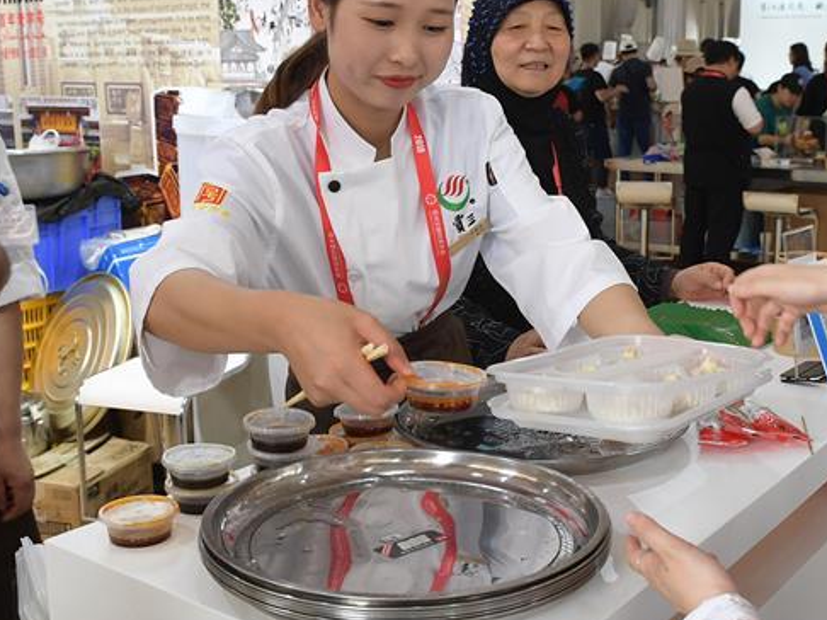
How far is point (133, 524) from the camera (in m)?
1.184
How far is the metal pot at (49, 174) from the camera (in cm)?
380.3
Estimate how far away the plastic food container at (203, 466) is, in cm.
127.5
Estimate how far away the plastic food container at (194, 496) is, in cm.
125.7
